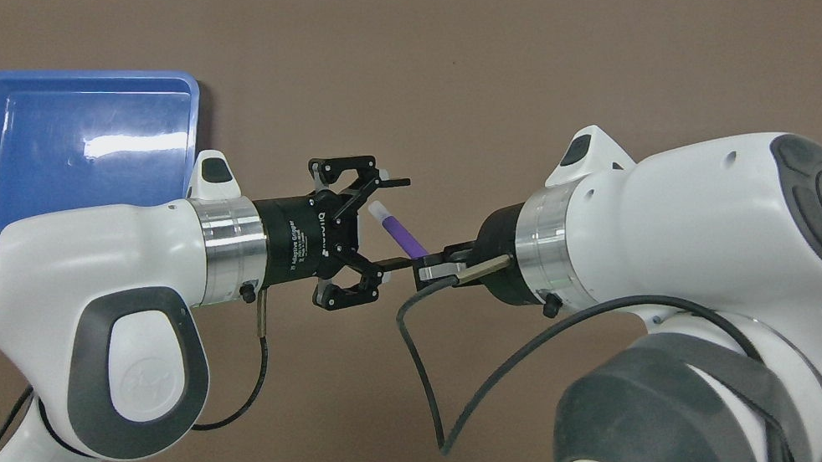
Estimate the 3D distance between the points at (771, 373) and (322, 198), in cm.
38.6
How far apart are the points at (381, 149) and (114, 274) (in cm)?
52.0
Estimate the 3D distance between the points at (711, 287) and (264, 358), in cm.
72.5
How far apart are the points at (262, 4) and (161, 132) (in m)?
0.26
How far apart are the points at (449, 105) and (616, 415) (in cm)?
68.6
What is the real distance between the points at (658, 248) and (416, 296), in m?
0.61
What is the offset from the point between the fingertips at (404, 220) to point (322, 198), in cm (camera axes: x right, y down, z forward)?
-7.0, -2.7, -7.6
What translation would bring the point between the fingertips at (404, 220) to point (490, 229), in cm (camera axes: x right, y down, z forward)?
7.8, -1.1, -19.1
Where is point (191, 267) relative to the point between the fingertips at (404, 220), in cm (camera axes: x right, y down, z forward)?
-14.3, 1.8, -18.3
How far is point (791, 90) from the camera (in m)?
0.90
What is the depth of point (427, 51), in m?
0.92
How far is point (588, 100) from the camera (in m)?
0.90
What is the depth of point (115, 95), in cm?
88.8
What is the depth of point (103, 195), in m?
0.86
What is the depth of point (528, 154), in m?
0.89
